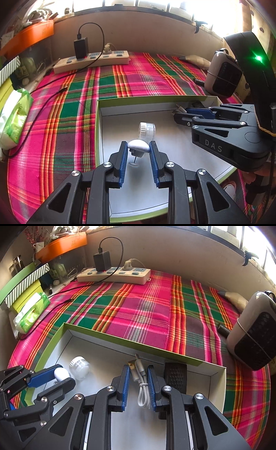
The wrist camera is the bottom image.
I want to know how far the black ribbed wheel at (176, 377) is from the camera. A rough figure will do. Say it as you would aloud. Four inches
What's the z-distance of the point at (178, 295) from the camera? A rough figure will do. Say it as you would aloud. Nine inches
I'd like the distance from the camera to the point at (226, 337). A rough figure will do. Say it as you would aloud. Six inches
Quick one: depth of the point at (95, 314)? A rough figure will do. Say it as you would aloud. Eight inches
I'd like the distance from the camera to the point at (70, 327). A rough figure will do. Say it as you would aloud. Six inches
